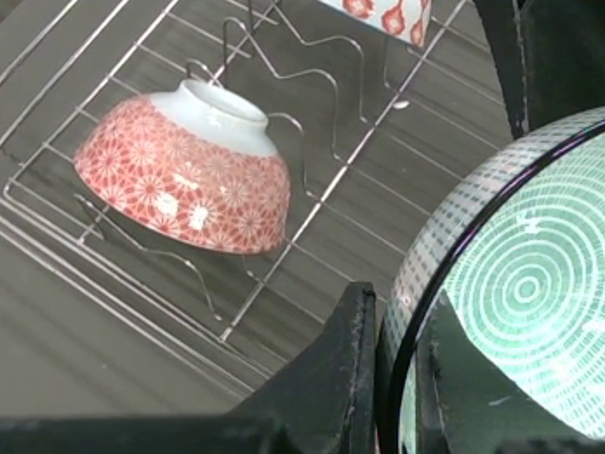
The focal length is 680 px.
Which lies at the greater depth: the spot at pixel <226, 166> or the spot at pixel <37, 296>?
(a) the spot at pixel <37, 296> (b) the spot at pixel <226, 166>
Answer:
a
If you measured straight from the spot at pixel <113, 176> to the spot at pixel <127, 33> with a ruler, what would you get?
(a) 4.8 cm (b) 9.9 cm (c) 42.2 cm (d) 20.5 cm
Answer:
d
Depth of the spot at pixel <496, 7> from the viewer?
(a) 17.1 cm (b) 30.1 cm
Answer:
a
